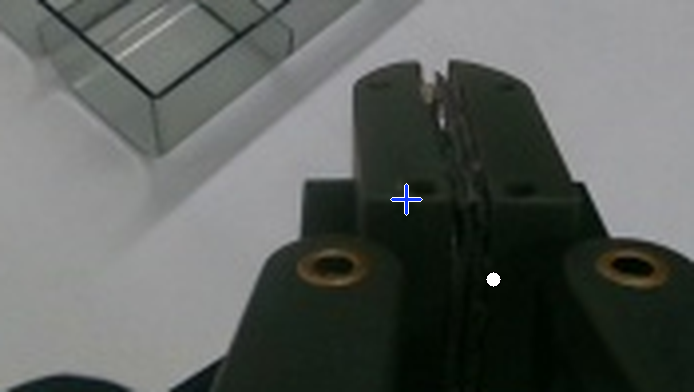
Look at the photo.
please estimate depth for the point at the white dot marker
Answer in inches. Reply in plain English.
That's 3.4 in.

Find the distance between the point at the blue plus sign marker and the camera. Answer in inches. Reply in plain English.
It's about 3.4 in away.

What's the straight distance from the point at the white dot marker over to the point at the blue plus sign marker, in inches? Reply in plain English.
approx 0.5 in

